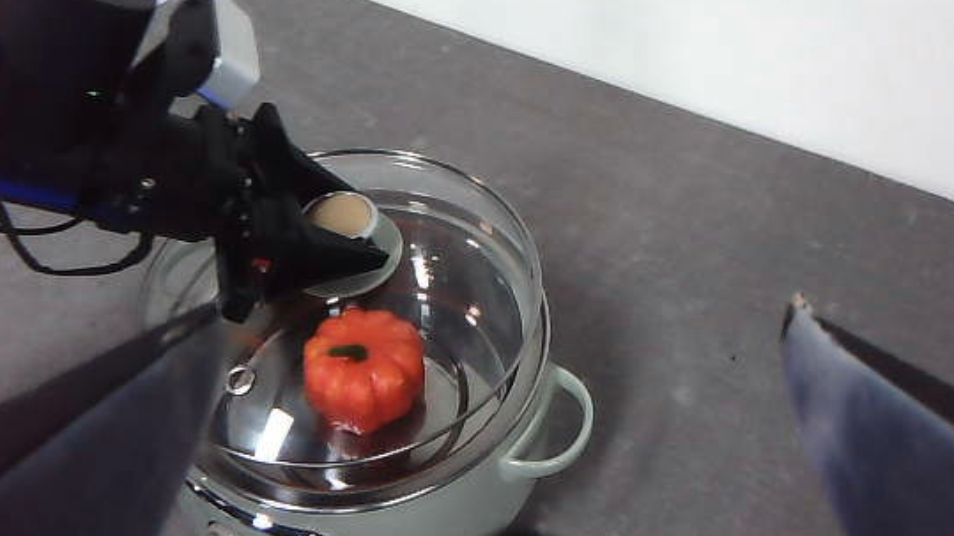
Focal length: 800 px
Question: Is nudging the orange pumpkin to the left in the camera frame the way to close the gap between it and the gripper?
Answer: no

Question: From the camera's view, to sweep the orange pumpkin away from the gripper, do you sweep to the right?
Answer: no

